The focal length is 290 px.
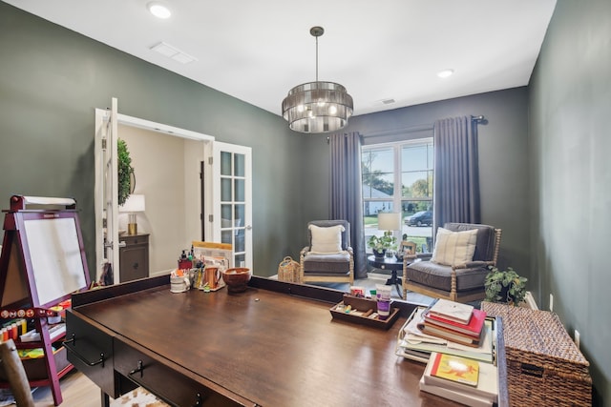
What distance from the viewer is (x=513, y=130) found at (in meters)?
3.84

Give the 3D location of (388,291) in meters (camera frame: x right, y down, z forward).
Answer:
(0.35, 0.37, 1.26)

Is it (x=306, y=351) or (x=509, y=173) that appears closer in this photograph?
(x=306, y=351)

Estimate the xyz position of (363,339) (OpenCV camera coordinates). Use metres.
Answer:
(0.21, 0.50, 1.08)

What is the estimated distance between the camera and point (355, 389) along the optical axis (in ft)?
2.60

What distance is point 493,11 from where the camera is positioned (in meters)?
2.34

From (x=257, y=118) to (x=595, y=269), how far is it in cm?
415

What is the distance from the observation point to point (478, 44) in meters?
2.82

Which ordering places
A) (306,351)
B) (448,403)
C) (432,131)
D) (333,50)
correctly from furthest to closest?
(432,131)
(333,50)
(306,351)
(448,403)

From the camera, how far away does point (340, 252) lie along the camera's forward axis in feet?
14.4

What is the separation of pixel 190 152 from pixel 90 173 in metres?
2.97

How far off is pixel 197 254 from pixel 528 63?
3829 millimetres

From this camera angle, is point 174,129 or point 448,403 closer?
point 448,403

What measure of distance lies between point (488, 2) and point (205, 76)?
2.87 m

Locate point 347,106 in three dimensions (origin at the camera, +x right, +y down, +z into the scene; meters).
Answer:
(0.32, -0.74, 2.24)

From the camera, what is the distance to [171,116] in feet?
11.1

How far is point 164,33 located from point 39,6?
868 mm

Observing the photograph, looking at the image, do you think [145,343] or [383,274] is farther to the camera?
[383,274]

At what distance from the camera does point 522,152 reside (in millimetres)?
3797

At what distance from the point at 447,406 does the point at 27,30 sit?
3.54 metres

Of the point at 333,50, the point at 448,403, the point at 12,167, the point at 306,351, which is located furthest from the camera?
the point at 333,50

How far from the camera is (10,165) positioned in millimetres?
2248

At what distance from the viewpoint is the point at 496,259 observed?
12.2ft
